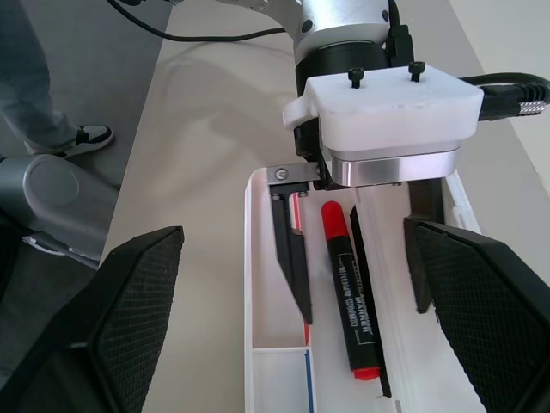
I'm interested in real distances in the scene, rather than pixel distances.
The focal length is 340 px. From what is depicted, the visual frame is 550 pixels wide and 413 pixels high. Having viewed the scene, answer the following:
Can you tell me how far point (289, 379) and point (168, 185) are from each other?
0.177 meters

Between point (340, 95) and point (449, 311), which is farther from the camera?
point (340, 95)

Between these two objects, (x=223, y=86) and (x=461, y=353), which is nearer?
(x=461, y=353)

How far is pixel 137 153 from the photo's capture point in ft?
0.987

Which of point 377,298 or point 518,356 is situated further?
point 377,298

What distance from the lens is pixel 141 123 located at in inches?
12.57

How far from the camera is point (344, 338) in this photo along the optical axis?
236 millimetres

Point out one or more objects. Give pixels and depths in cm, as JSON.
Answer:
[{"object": "red marker", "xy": [349, 288], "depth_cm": 23.3}]

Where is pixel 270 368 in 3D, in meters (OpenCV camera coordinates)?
(0.001, 0.105, 0.218)

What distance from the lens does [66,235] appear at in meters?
0.416

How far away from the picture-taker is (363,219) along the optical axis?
0.257 metres

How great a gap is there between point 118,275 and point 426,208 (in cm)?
14.8

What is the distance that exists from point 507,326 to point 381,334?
17.8 centimetres

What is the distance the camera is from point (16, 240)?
37.0 cm

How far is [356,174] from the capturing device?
109 mm

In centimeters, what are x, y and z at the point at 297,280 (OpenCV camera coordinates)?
(1.5, 3.8, 17.5)

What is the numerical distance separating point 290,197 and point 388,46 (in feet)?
0.304

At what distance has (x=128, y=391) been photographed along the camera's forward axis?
0.208 ft
